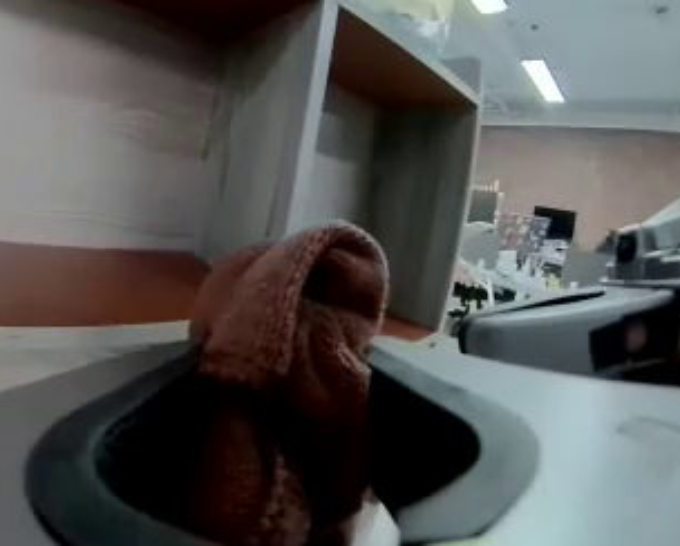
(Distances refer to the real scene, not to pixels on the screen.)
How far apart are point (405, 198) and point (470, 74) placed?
6.71 inches

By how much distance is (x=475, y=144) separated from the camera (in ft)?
1.199

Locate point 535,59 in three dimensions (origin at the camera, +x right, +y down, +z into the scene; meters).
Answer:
(1.991, -1.883, 2.689)

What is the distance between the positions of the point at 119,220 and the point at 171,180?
5.6 centimetres

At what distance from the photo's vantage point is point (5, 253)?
16.1 cm

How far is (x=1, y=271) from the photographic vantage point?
140 mm

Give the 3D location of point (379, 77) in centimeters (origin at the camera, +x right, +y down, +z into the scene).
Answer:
(4.7, -19.3, 30.5)

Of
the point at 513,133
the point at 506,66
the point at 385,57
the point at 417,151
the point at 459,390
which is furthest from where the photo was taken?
the point at 513,133

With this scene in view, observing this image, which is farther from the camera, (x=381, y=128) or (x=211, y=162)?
(x=381, y=128)

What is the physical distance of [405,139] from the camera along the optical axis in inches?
16.41

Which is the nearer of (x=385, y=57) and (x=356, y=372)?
(x=356, y=372)

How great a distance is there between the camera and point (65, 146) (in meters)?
0.185

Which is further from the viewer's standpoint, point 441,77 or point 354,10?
point 441,77

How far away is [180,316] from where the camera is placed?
175 mm

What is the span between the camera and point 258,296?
0.093m

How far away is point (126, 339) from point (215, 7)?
0.757 ft

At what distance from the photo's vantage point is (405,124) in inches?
16.24

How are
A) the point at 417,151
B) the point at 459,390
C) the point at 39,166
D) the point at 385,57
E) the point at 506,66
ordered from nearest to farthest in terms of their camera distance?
1. the point at 459,390
2. the point at 39,166
3. the point at 385,57
4. the point at 417,151
5. the point at 506,66

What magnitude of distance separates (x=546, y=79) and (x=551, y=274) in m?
1.974

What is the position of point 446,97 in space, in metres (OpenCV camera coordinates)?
(0.125, -0.186, 0.340)

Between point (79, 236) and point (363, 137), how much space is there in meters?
0.344

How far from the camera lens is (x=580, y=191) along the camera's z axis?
333.5 centimetres

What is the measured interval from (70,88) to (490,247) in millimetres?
2352
